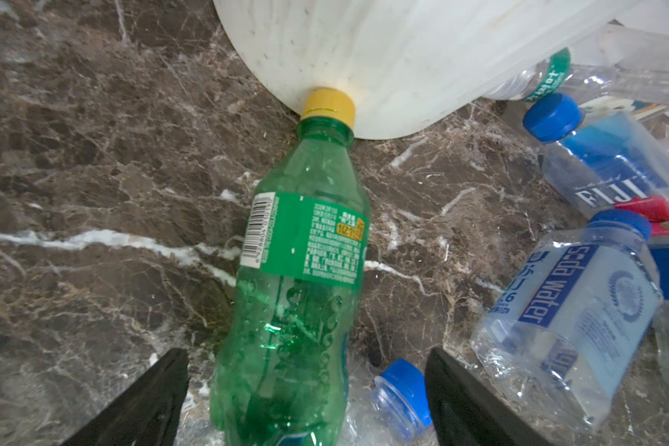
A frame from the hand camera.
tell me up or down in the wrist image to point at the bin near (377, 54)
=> Up.
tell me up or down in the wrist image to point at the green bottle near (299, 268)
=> Up.
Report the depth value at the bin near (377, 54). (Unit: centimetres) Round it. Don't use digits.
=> Eleven centimetres.
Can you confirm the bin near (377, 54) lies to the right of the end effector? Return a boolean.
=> True
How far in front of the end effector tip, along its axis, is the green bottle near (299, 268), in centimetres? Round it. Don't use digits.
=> Two centimetres.
